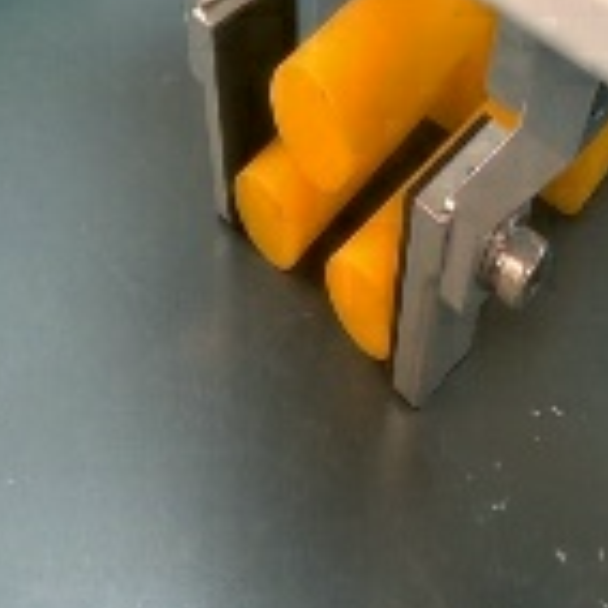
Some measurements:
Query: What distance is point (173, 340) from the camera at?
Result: 143 mm.
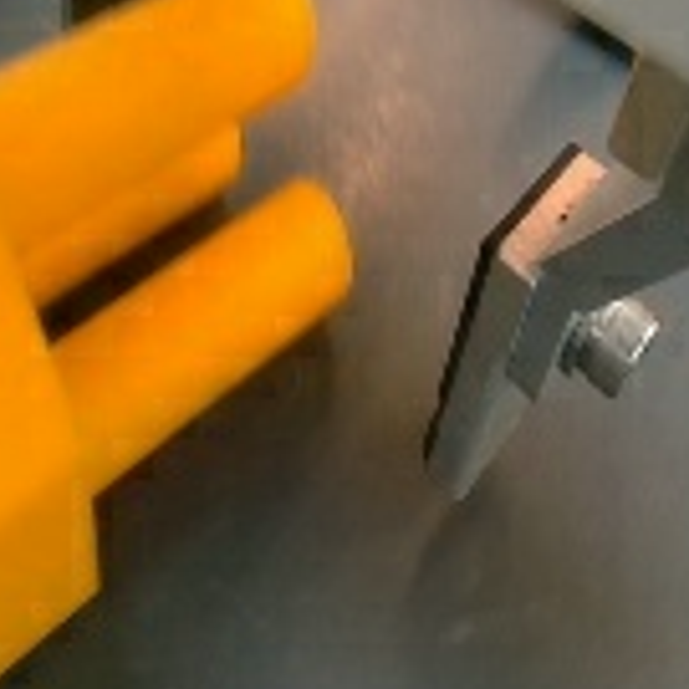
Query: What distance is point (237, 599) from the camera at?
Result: 128 mm.
